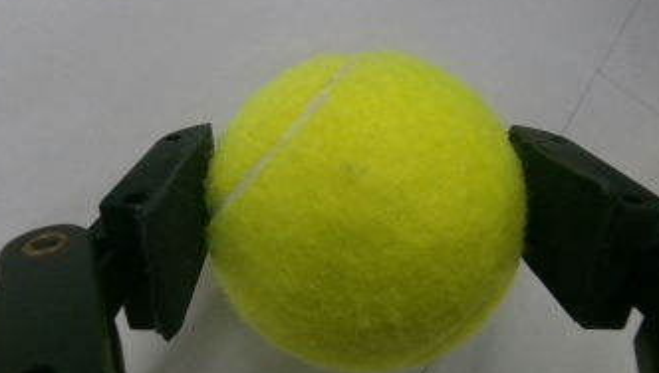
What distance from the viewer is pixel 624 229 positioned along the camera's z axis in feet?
0.241

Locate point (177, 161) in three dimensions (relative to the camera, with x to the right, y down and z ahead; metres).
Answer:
(-0.030, -0.005, 0.084)

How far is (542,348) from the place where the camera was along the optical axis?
0.402ft

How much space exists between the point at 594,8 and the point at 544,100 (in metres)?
0.058

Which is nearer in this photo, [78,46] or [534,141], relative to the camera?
[534,141]

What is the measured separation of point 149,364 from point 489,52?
15.0 centimetres

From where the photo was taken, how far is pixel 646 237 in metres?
0.074

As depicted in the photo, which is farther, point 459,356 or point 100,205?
point 459,356

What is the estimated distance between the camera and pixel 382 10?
157 mm

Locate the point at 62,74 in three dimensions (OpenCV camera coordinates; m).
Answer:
(-0.079, -0.033, 0.127)

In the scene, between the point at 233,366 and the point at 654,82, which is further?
the point at 654,82

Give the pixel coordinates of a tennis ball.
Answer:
(366, 211)

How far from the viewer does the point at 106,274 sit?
0.073 meters

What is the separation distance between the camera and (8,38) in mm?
128

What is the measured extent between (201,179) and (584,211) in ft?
0.251

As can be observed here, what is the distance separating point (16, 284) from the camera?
6.1cm

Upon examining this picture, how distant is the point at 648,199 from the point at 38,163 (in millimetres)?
141

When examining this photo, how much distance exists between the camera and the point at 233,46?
141 millimetres
